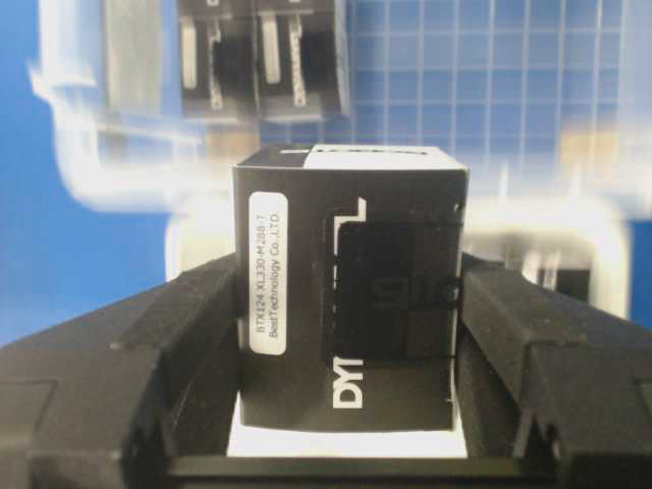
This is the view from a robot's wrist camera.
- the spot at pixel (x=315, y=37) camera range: 386 millimetres.
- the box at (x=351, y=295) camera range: 132 millimetres.
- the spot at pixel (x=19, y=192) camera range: 478 millimetres.
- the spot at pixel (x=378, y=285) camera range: 131 millimetres.
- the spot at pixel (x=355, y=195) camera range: 127 millimetres.
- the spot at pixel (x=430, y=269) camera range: 129 millimetres.
